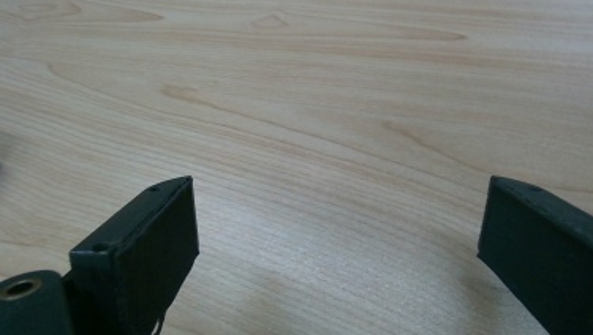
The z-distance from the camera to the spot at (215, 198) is 14 cm.
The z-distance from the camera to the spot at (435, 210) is 12 cm.
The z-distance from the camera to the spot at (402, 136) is 14 cm.
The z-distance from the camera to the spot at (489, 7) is 17 cm.
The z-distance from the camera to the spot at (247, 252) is 13 cm.
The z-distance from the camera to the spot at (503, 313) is 10 cm.
